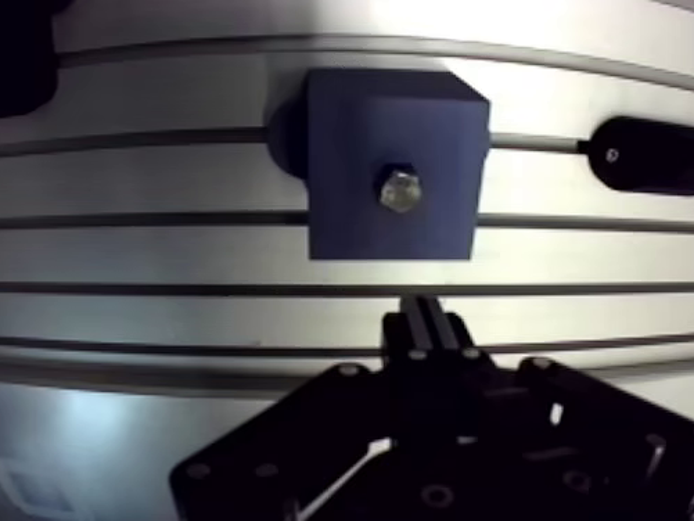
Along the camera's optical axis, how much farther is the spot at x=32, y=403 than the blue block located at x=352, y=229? 0.126 m.
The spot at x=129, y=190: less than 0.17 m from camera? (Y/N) N.
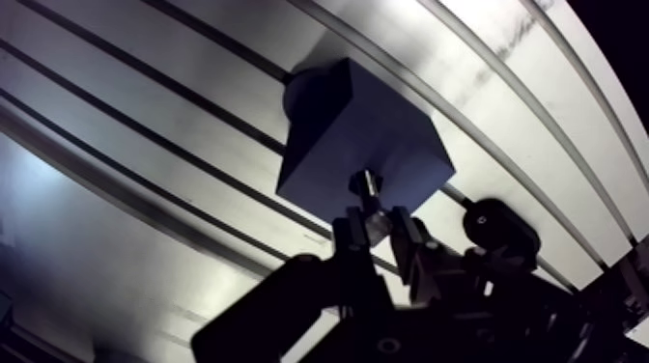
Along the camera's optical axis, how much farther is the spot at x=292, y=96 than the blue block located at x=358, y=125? 0.054 m.
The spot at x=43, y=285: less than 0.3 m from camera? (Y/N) N.
